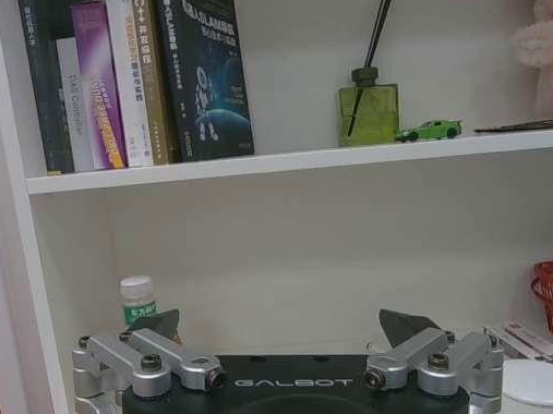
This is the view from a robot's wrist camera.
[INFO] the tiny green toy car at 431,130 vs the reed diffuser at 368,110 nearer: The tiny green toy car
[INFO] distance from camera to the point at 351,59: 69.9 cm
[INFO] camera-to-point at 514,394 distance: 42.0 cm
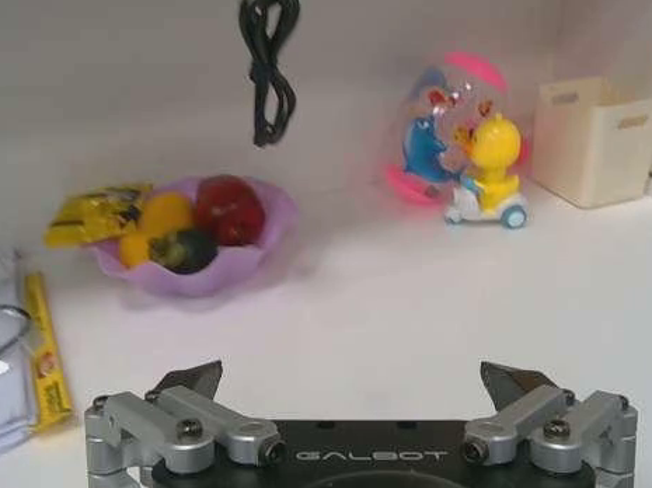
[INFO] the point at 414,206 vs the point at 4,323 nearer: The point at 4,323
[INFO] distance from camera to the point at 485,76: 61.0 cm
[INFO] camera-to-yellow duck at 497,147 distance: 57.1 cm
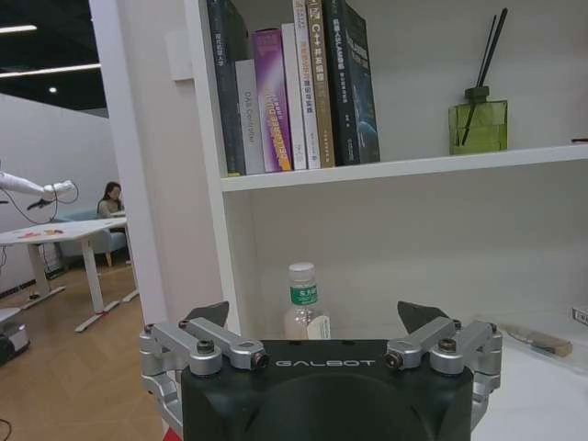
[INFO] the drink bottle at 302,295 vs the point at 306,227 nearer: The drink bottle at 302,295
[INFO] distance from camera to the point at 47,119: 432.3 cm
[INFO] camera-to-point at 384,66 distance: 67.2 cm
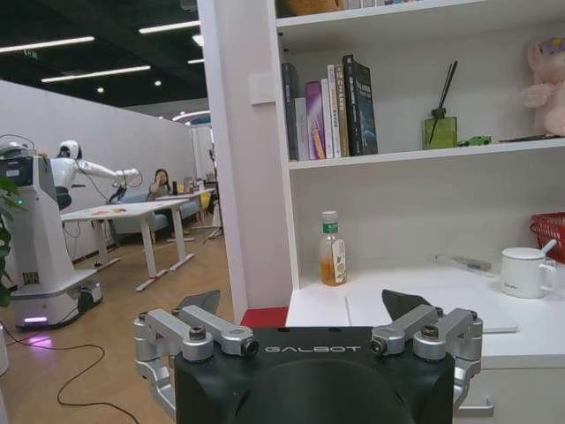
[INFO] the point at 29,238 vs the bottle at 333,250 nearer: The bottle at 333,250
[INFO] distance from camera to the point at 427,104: 104.7 cm
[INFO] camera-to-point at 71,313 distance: 270.2 cm
